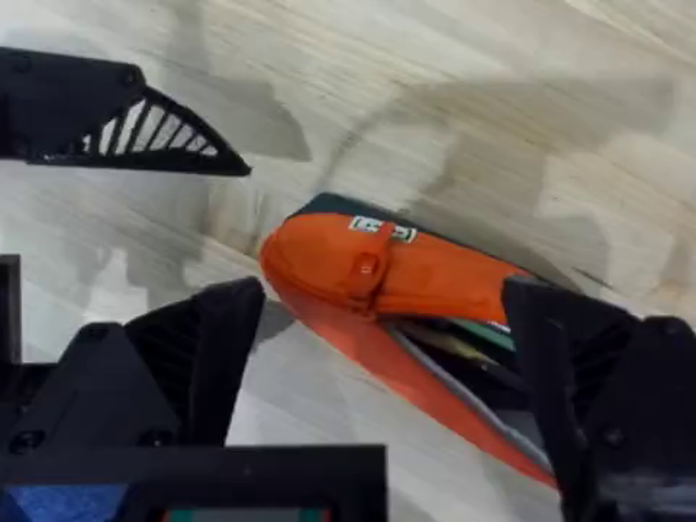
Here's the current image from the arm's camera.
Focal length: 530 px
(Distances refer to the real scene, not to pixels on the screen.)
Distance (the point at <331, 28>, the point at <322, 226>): 128 millimeters
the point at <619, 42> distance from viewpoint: 302 millimeters
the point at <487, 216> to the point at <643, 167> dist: 97 millimeters
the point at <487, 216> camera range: 334 millimeters
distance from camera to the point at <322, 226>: 304 millimeters
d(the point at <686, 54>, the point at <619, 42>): 39 millimeters
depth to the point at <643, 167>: 312 millimeters
